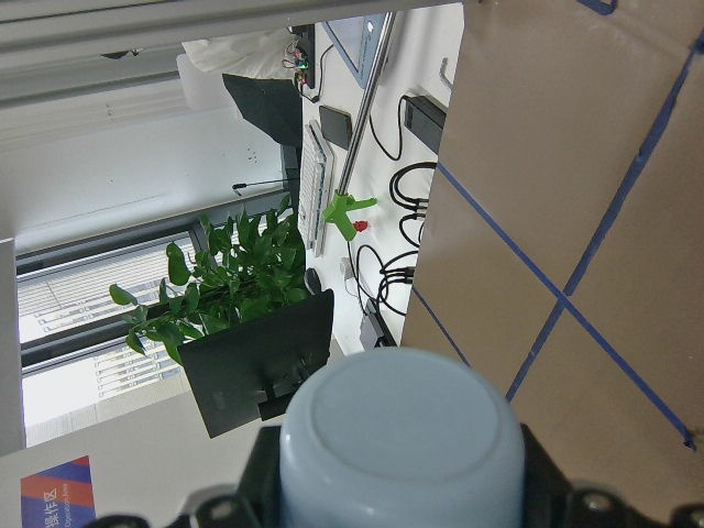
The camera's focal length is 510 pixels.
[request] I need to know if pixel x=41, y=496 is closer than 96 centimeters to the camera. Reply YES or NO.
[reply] NO
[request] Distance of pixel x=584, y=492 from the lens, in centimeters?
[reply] 11.1 centimeters
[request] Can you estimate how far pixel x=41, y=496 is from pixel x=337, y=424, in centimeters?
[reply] 276.5 centimeters
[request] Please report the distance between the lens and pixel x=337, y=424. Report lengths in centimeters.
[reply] 11.7 centimeters
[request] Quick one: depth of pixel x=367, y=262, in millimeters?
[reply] 1179 millimeters
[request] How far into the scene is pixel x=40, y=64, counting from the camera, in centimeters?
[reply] 34.8 centimeters
